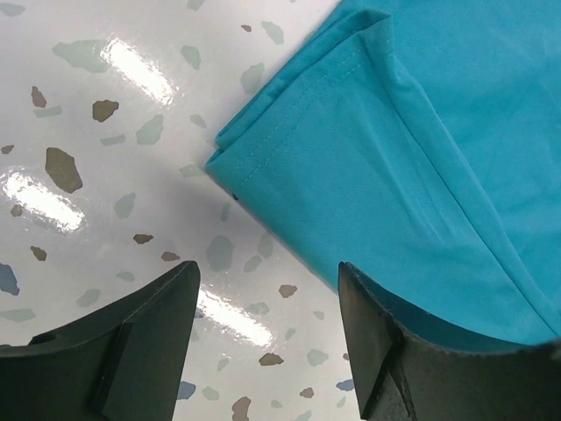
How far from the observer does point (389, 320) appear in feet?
0.28

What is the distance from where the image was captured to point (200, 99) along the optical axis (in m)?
0.17

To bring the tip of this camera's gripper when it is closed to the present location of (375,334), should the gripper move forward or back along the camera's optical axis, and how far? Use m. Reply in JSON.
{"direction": "back", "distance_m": 0.056}

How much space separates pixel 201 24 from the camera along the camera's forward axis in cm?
16.2

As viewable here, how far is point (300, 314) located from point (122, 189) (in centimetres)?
12.2

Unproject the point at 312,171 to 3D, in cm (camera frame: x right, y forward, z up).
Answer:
(1.4, 18.9, 2.3)

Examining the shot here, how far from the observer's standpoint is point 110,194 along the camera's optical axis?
0.16 m

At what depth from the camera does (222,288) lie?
0.19 metres

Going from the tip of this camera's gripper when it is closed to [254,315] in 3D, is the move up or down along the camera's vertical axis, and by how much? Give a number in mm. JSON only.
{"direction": "down", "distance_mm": 34}

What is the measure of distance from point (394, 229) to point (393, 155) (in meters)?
0.05

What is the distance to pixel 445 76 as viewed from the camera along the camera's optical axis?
0.21 m

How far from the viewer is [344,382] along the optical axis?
22.7 cm

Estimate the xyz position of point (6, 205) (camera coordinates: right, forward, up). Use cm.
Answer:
(-12.3, 14.9, 0.3)

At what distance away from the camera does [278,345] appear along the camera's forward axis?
206mm

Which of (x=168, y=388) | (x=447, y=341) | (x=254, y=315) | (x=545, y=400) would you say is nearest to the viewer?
(x=545, y=400)

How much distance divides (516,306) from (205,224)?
0.24 meters

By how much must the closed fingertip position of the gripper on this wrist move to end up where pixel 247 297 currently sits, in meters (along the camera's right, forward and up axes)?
(-0.014, 0.046, -0.023)

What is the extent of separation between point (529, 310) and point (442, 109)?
17.6 cm

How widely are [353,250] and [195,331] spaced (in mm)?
102

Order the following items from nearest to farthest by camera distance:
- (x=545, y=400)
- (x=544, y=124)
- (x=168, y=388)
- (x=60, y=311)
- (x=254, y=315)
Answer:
(x=545, y=400) < (x=168, y=388) < (x=60, y=311) < (x=254, y=315) < (x=544, y=124)

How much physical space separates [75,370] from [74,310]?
4.93 inches

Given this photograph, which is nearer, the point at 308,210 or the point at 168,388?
the point at 168,388

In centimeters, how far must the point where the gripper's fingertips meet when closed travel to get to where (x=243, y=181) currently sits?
5.0

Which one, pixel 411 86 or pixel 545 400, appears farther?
pixel 411 86

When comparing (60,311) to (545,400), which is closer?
(545,400)

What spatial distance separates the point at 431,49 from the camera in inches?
7.98

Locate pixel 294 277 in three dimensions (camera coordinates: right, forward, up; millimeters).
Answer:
(5, 202, -38)
